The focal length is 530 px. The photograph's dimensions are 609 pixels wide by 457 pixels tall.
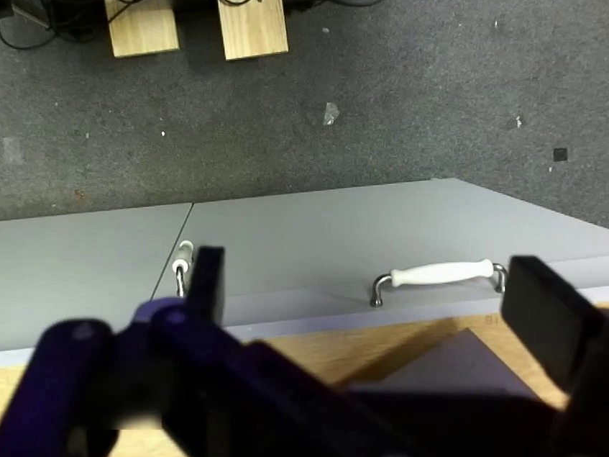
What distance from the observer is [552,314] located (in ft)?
0.46

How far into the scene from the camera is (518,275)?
0.16 m

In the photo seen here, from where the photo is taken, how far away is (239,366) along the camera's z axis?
0.313 feet

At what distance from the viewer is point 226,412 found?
3.64 inches

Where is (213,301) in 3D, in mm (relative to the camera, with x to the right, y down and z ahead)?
(-23, 18, 129)

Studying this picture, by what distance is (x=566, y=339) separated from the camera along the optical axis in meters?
0.14

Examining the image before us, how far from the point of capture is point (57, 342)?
0.336ft

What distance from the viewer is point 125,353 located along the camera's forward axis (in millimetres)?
111

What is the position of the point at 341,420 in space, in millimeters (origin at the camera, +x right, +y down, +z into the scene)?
(6, 30, 84)

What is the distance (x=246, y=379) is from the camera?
0.302ft

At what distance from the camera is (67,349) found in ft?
0.33
